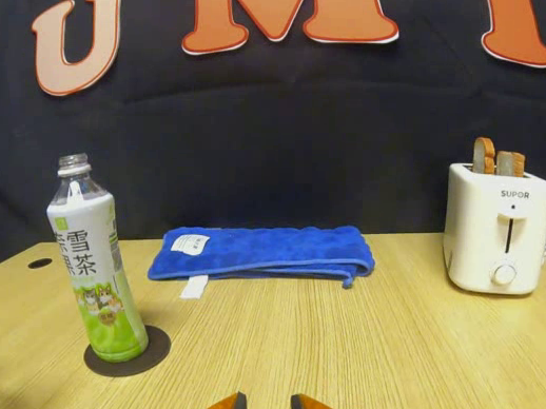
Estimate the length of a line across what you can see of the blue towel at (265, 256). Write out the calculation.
Real size ≈ 36.3 cm
Opposite edges: (156, 256), (372, 256)
Apparent size = 372 - 156 = 216 px
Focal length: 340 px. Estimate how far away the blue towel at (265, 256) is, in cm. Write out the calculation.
Depth = focal length × real size / apparent size = 340 × 36.3 / 216 = 57.1 cm
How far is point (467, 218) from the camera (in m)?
0.379
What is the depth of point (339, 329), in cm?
35.7
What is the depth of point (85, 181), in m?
0.251
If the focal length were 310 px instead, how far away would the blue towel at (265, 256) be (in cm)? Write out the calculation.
Depth = focal length × real size / apparent size = 310 × 36.3 / 216 = 52.1 cm
